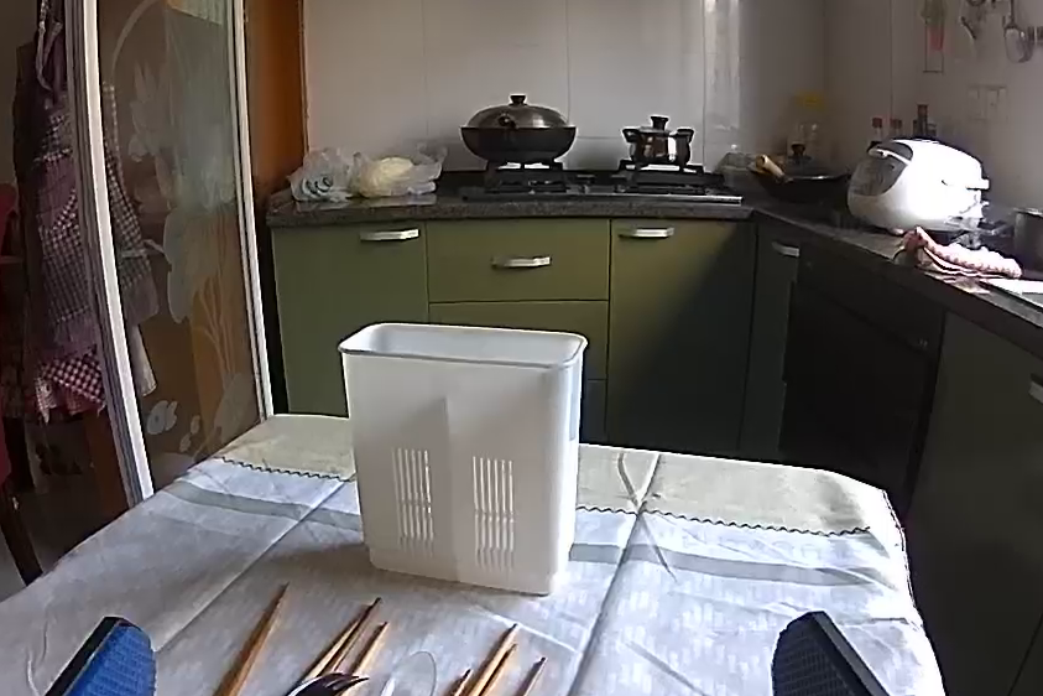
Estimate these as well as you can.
Across, is the small bin located at <463, 420> bigger than 30 centimetres? Answer yes or no. Answer: no
Report the depth value at the small bin located at <463, 420>. Use a full sentence. Answer: Looking through the camera, the small bin located at <463, 420> is about 44.0 centimetres away.
